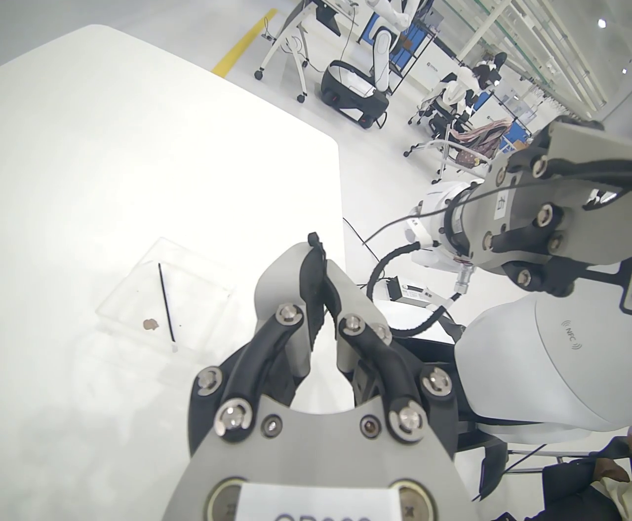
What's the depth of the spot at (363,120) in this frame? No need to be exact. Answer in a sentence. The spot at (363,120) sits 2.4 meters from the camera.
Quick check: how far is the spot at (243,263) from the spot at (363,120)? No need to be exact. Answer in a sentence. The segment joining the spot at (243,263) and the spot at (363,120) has a length of 2.6 meters.
How far away does the spot at (217,28) sit from the point where this was shot? No need to be exact. Answer in a sentence. The range from the camera to the spot at (217,28) is 2.1 meters.
What's the depth to the spot at (243,263)? No need to be exact. Answer in a sentence. The camera is separated from the spot at (243,263) by 0.3 meters.
What's the depth to the spot at (505,128)? No need to be exact. Answer in a sentence. The spot at (505,128) lies at roughly 2.3 meters from the camera.
Tell me how far into the scene the spot at (433,60) sits, measured from the camera. No need to be exact. Answer in a sentence. The z-distance from the camera to the spot at (433,60) is 4.5 meters.
What's the camera depth reading for the spot at (382,48)? No need to be exact. Answer in a sentence. In this image, the depth of the spot at (382,48) is roughly 2.0 meters.
What's the straight distance from the spot at (505,128) over to the spot at (393,392)? No need to be exact. Answer in a sentence. Measured in 3D, the distance from the spot at (505,128) to the spot at (393,392) is 3.2 meters.
